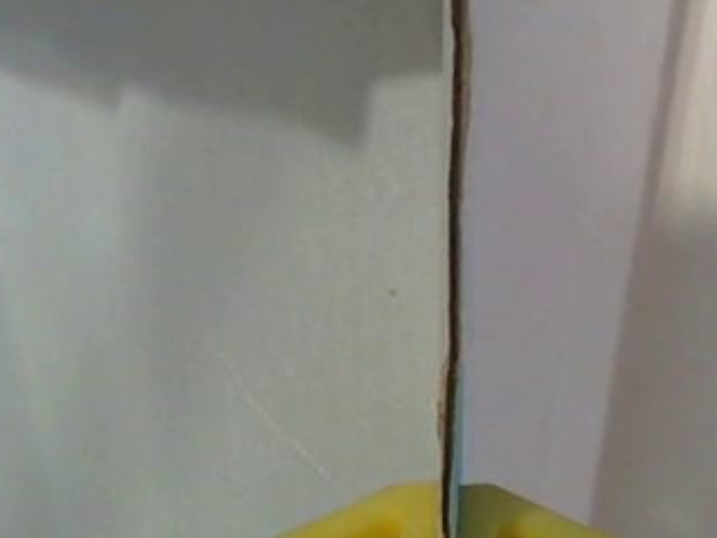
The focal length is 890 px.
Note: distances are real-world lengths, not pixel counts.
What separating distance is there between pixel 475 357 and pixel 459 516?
10.22 inches

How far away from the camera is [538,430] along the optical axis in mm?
387

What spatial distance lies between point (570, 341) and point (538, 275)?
0.05m

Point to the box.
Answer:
[171,350]

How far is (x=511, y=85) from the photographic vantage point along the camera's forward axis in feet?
1.07

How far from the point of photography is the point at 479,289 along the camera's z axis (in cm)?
33.2

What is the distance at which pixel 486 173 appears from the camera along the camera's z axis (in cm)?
32.4

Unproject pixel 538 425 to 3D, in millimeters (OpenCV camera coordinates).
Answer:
(79, 68, 386)

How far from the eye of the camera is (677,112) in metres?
0.45

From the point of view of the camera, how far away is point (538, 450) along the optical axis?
1.278 ft

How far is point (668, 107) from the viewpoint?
0.45 metres

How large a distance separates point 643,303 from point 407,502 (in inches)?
15.64

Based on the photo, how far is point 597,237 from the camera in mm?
399

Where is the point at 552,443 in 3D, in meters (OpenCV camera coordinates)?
(0.087, 0.078, 0.398)

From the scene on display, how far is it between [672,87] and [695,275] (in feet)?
0.33
